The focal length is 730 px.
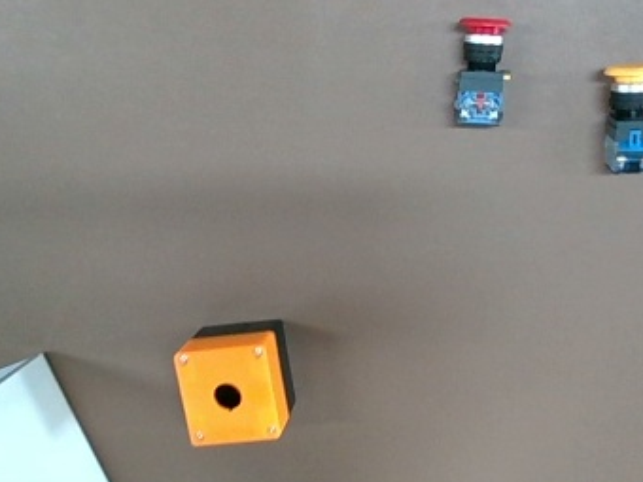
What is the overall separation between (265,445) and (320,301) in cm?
14.1

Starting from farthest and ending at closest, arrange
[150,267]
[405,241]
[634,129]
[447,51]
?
[150,267]
[405,241]
[447,51]
[634,129]

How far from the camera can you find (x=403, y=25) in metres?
0.551

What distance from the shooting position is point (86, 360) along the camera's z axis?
2.150 ft

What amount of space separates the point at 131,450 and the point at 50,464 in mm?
76

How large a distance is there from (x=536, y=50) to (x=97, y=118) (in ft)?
1.141

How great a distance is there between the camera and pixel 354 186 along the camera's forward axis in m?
0.584

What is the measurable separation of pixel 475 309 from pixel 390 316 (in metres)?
0.070

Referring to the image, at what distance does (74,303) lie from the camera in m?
0.646

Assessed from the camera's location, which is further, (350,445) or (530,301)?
(350,445)

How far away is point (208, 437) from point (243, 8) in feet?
1.087

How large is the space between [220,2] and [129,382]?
326 millimetres

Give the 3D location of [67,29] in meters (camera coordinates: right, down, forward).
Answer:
(-0.195, -0.164, 0.596)

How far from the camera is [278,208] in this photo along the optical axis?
0.598 metres

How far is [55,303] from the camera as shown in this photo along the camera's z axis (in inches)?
25.53

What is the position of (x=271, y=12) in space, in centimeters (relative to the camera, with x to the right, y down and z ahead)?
(-3.7, -17.4, 56.6)

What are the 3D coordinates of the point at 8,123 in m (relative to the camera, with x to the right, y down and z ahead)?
(-0.248, -0.094, 0.621)

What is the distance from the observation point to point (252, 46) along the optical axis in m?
0.574

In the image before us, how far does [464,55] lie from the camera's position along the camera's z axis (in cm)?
54.7

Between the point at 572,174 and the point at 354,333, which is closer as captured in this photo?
the point at 572,174

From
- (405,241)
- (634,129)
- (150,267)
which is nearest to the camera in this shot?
(634,129)

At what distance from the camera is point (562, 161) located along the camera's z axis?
55.1cm

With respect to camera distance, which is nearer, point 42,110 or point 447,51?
point 447,51
